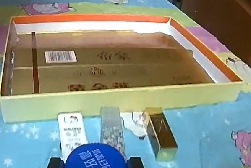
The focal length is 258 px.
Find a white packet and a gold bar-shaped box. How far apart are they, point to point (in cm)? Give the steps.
White packet: at (72, 132), depth ≈ 24.1 cm
Gold bar-shaped box: at (162, 136), depth ≈ 23.6 cm
Difference in the image plane ≈ 8.5 cm
Depth difference = 24.1 - 23.6 = 0.5 cm
Straight-line distance = √(difference in the image plane² + depth difference²) = √(8.5² + 0.5²) = 8.5 cm
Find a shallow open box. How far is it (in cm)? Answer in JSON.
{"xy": [121, 103], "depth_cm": 27.0}
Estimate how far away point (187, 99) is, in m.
0.292
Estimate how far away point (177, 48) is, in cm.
42.0
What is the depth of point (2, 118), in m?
0.258
